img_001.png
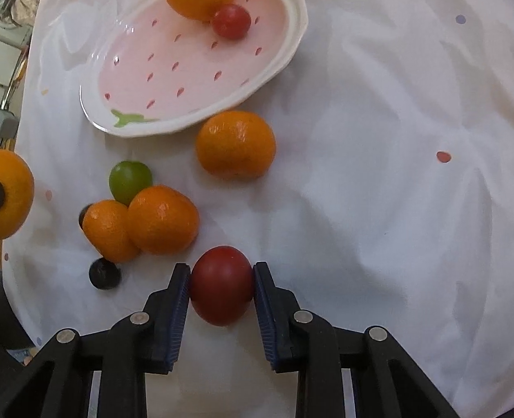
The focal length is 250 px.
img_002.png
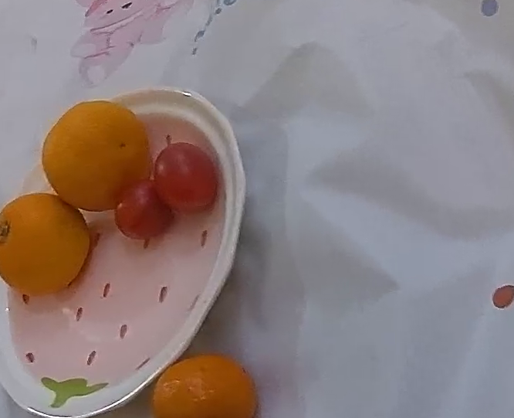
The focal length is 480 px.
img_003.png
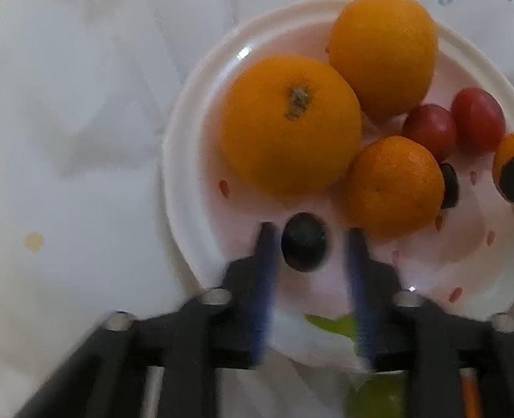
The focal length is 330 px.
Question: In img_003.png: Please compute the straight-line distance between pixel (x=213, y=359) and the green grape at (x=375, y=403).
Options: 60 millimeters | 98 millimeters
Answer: 98 millimeters

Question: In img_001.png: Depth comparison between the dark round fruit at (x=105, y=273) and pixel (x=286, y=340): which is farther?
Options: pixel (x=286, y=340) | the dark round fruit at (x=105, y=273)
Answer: the dark round fruit at (x=105, y=273)

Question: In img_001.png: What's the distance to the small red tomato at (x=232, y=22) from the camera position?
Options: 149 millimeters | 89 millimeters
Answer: 149 millimeters

